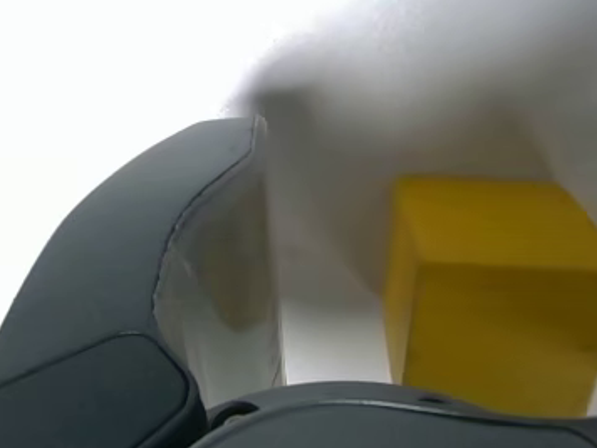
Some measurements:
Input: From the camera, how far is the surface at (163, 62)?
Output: 15.1 centimeters.
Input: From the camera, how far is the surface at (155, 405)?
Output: 6.8 centimeters.
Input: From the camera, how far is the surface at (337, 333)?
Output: 18.7 centimeters.
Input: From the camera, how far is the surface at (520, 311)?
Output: 13.1 centimeters.
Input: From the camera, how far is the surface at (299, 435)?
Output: 6.2 centimeters.
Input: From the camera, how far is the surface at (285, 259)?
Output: 17.6 centimeters.
